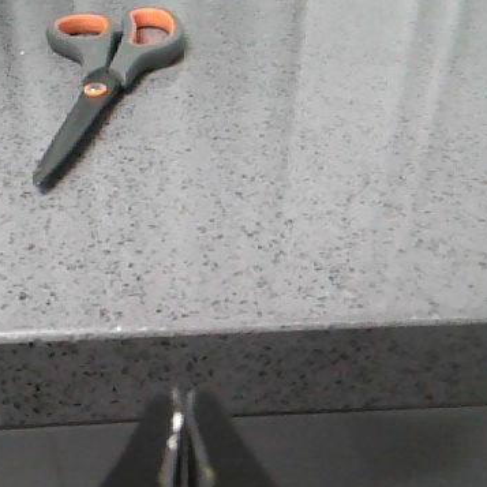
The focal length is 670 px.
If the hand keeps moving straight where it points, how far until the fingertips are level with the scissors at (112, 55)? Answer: 27 cm.
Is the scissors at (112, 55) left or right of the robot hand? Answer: Left, no doubt.
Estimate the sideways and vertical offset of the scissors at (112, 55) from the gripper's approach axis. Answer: Move the gripper 3 cm to the left and 5 cm up.
